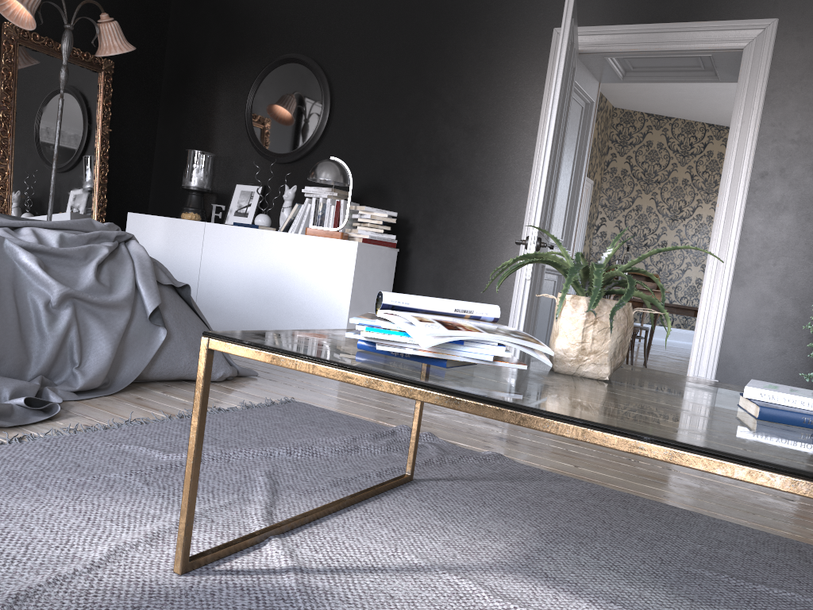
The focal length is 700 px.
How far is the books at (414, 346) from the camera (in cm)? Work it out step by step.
Edges: (360, 335), (510, 356)
Real size ≈ 34.4 cm
Apparent size = √((510 − 360)² + (356 − 335)²) = 151 px
Distance = focal length × real size ÷ apparent size = 700 × 34.4 ÷ 151 = 159.5 cm
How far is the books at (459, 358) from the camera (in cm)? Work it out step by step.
Edges: (375, 346), (527, 366)
Real size ≈ 34.6 cm
Apparent size = √((527 − 375)² + (366 − 346)²) = 153 px
Distance = focal length × real size ÷ apparent size = 700 × 34.6 ÷ 153 = 158.3 cm
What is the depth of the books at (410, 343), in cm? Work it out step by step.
Edges: (356, 329), (507, 353)
Real size ≈ 34.8 cm
Apparent size = √((507 − 356)² + (353 − 329)²) = 153 px
Distance = focal length × real size ÷ apparent size = 700 × 34.8 ÷ 153 = 159.2 cm
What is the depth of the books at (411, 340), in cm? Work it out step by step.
Edges: (356, 328), (503, 350)
Real size ≈ 34.1 cm
Apparent size = √((503 − 356)² + (350 − 328)²) = 149 px
Distance = focal length × real size ÷ apparent size = 700 × 34.1 ÷ 149 = 160.2 cm
